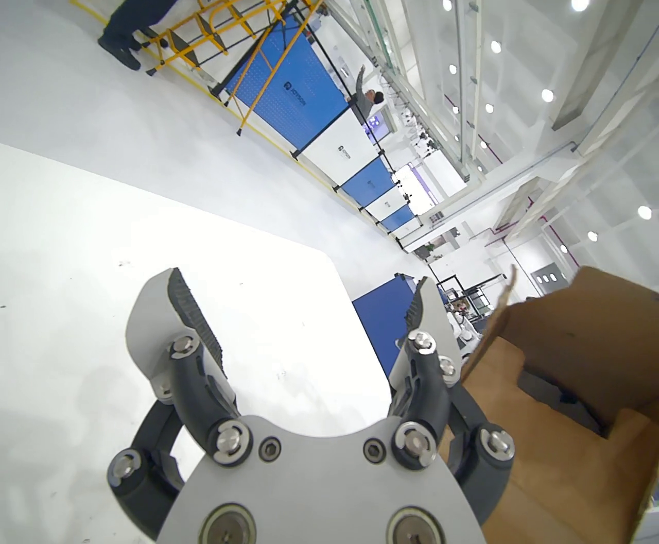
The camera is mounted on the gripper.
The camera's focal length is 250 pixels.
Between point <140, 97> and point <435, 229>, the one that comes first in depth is point <140, 97>.
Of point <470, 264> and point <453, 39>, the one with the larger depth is point <470, 264>.
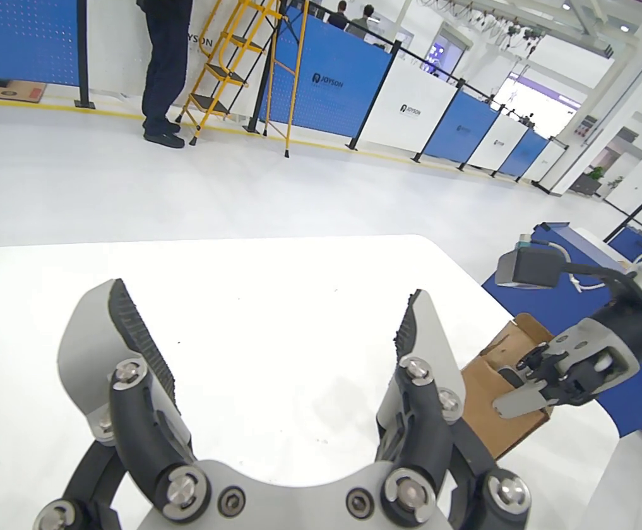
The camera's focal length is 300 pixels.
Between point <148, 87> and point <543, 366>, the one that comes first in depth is point <543, 366>.
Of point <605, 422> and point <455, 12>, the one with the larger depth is point <455, 12>.
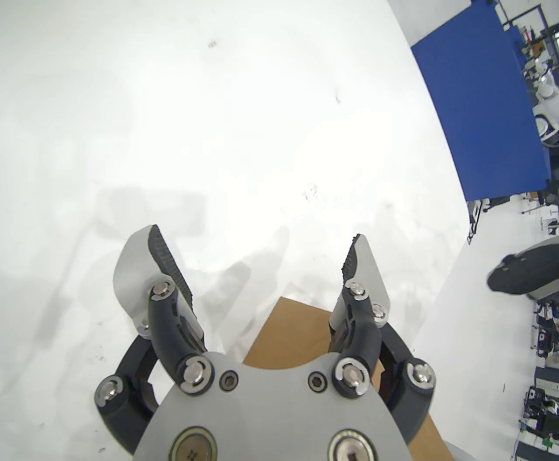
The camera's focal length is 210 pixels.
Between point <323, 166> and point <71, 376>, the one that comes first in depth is point <71, 376>.
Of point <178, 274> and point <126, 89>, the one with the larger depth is point <126, 89>.
